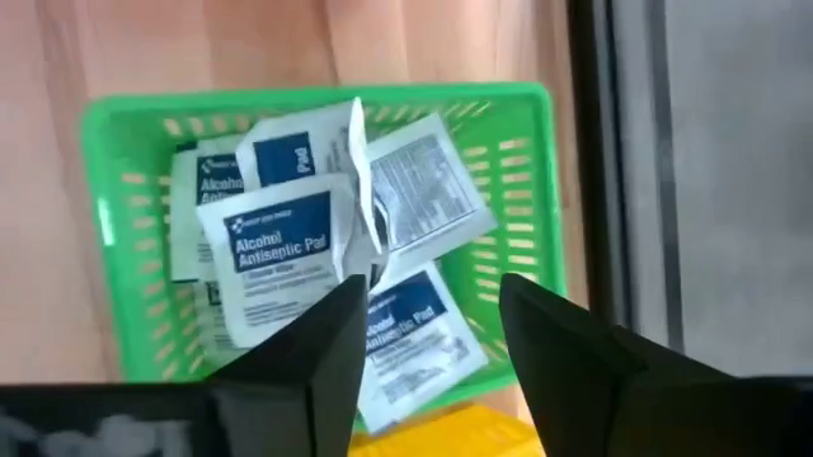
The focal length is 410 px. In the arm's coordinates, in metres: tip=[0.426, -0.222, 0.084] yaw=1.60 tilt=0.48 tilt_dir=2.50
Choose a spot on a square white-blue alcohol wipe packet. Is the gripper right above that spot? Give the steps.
Square white-blue alcohol wipe packet: at (277, 229)
Spot straight below the gripper: (405, 283)
Offset right in the picture ≈ -0.041 m
Offset up in the picture ≈ 0.018 m
Picture right, in the arm's axes = (cos(yaw), sin(yaw)) = (cos(1.60), sin(1.60)) = (-0.029, 1.000)
Picture up, in the arm's axes = (-sin(yaw), cos(yaw)) = (-1.000, -0.029)
Move = offset right × picture right + offset up × picture up = -0.041 × (-0.029, 1.000) + 0.018 × (-1.000, -0.029) = (-0.017, -0.042) m
Goal = tip + move = (0.426, -0.222) + (-0.017, -0.042) = (0.409, -0.264) m
Length of the move = √((-0.017)² + (-0.042)²) = 0.045 m
Lined up (within 0.02 m)? 0.045 ≥ 0.02, so no
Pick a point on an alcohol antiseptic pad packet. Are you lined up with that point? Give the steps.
Alcohol antiseptic pad packet: at (438, 213)
Spot straight below the gripper: (405, 283)
Offset right in the picture ≈ 0.014 m
Offset up in the picture ≈ 0.024 m
Picture right, in the arm's axes = (cos(yaw), sin(yaw)) = (cos(1.60), sin(1.60)) = (-0.029, 1.000)
Picture up, in the arm's axes = (-sin(yaw), cos(yaw)) = (-1.000, -0.029)
Move = offset right × picture right + offset up × picture up = 0.014 × (-0.029, 1.000) + 0.024 × (-1.000, -0.029) = (-0.024, 0.013) m
Goal = tip + move = (0.426, -0.222) + (-0.024, 0.013) = (0.402, -0.209) m
Length of the move = √((-0.024)² + 0.013²) = 0.027 m
Lined up (within 0.02 m)? 0.027 ≥ 0.02, so no
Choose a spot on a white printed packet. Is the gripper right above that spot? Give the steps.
White printed packet: at (424, 351)
Spot straight below the gripper: (405, 283)
Offset right in the picture ≈ 0.007 m
Offset up in the picture ≈ -0.024 m
Picture right, in the arm's axes = (cos(yaw), sin(yaw)) = (cos(1.60), sin(1.60)) = (-0.029, 1.000)
Picture up, in the arm's axes = (-sin(yaw), cos(yaw)) = (-1.000, -0.029)
Move = offset right × picture right + offset up × picture up = 0.007 × (-0.029, 1.000) + (-0.024) × (-1.000, -0.029) = (0.024, 0.008) m
Goal = tip + move = (0.426, -0.222) + (0.024, 0.008) = (0.450, -0.214) m
Length of the move = √(0.024² + 0.008²) = 0.025 m
Lined up (within 0.02 m)? 0.025 ≥ 0.02, so no
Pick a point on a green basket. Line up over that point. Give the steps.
Green basket: at (498, 116)
Spot straight below the gripper: (405, 283)
Offset right in the picture ≈ 0.046 m
Offset up in the picture ≈ 0.066 m
Picture right, in the arm's axes = (cos(yaw), sin(yaw)) = (cos(1.60), sin(1.60)) = (-0.029, 1.000)
Picture up, in the arm's axes = (-sin(yaw), cos(yaw)) = (-1.000, -0.029)
Move = offset right × picture right + offset up × picture up = 0.046 × (-0.029, 1.000) + 0.066 × (-1.000, -0.029) = (-0.067, 0.044) m
Goal = tip + move = (0.426, -0.222) + (-0.067, 0.044) = (0.359, -0.178) m
Length of the move = √((-0.067)² + 0.044²) = 0.080 m
Lined up to begin with (within 0.02 m)? 0.080 ≥ 0.02, so no
